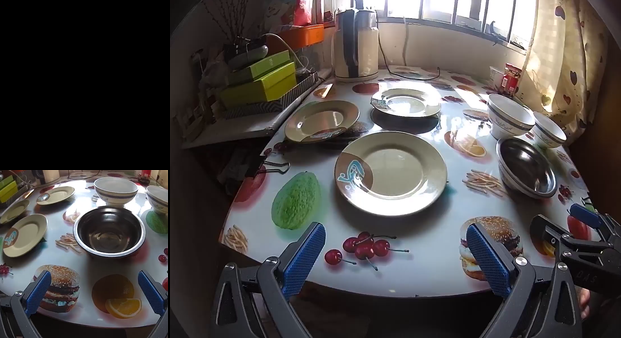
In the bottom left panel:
farther of the red-lidded jar near (145, 170) and the steel bowl near (109, 231)	red-lidded jar
width of the steel bowl near (109, 231) in scene (centimetres)	13
spatial distance the red-lidded jar near (145, 170) to the steel bowl near (109, 231) (centimetres)	41
